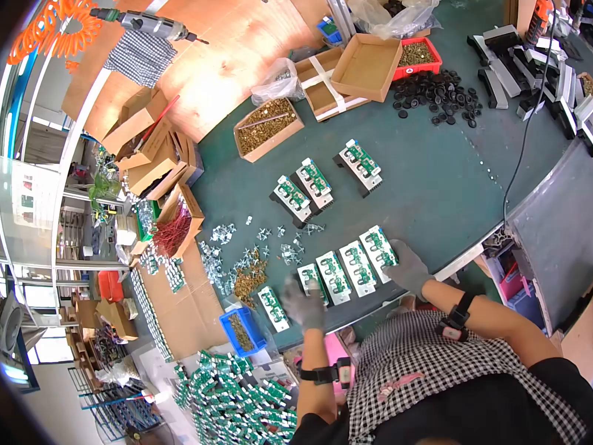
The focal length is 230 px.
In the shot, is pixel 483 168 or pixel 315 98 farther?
pixel 315 98

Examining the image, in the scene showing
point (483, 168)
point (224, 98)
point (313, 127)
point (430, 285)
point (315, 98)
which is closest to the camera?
point (430, 285)

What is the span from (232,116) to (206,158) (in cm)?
19.6

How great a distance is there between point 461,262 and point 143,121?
1.033 m

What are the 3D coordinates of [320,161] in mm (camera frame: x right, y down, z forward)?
(65, -166, 605)

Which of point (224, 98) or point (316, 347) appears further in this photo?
point (224, 98)

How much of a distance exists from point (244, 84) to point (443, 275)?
2.930ft

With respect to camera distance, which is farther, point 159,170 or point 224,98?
point 224,98

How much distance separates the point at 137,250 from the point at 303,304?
37.48 inches

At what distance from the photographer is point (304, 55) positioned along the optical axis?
61.7 cm

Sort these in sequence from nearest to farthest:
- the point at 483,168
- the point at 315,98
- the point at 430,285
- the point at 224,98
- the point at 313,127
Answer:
the point at 430,285 → the point at 483,168 → the point at 315,98 → the point at 313,127 → the point at 224,98

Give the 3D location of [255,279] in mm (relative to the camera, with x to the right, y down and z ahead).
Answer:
(-122, 170, 661)

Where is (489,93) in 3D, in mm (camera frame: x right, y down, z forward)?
(528, -357, 384)

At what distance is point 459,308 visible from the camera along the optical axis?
0.290 m

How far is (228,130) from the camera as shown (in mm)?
791

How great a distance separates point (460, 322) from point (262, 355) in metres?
0.570

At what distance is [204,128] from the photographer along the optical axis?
838 mm

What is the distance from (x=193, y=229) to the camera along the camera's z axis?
70.0cm

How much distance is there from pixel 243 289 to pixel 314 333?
0.322m

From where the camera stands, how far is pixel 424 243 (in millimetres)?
478

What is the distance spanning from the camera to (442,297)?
32.9 cm

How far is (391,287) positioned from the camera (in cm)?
49.5

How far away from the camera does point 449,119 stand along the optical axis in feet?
1.477
